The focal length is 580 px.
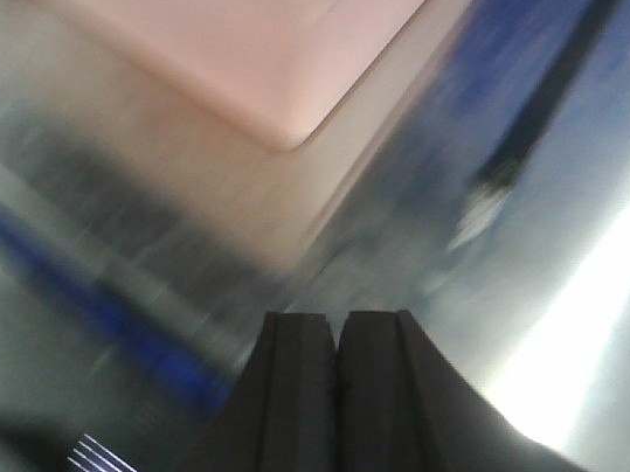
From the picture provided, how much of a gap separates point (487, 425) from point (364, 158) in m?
0.23

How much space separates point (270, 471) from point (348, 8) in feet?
0.73

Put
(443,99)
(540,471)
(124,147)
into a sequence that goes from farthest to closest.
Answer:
(443,99), (124,147), (540,471)

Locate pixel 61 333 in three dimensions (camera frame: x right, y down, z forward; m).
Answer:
(-0.107, 0.041, 0.253)

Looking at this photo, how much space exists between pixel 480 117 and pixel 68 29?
0.754ft

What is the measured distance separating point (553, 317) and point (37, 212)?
0.23 metres

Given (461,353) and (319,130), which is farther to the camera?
(319,130)

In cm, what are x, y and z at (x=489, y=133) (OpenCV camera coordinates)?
(9.3, -5.5, 30.5)

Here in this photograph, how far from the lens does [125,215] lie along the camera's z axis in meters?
0.26

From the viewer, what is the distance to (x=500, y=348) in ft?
0.80

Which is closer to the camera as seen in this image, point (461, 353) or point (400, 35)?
point (461, 353)

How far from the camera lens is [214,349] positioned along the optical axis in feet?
0.76

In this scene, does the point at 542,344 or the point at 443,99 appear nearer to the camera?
the point at 542,344

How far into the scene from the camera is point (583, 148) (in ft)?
1.00

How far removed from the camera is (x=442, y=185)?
0.936 feet

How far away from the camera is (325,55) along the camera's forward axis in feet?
0.85

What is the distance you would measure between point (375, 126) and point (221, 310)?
128 mm

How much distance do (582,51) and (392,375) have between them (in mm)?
321

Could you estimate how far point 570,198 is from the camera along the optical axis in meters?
0.29

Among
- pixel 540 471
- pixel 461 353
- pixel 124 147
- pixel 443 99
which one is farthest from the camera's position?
pixel 443 99

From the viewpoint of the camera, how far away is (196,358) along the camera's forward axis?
0.755 ft

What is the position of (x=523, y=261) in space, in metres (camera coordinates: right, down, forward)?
(0.096, 0.012, 0.266)

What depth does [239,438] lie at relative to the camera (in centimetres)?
7.6
